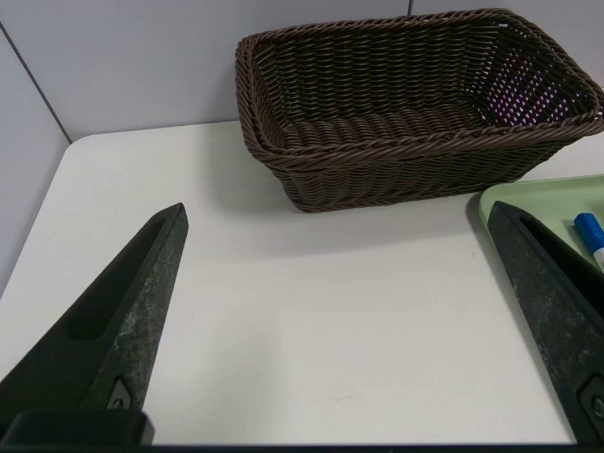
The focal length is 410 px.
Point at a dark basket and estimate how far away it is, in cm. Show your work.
Location: (419, 158)
Opposite edges: (241, 126), (600, 87)
Apparent size = sqrt((600 - 241)^2 + (126 - 87)^2) = 361 px
Actual size: about 29.5 cm
Depth = focal length * actual size / apparent size = 410 * 29.5 / 361 = 33.5 cm
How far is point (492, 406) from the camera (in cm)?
27.3
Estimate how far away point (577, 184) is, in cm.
38.9
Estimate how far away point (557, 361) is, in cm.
8.6
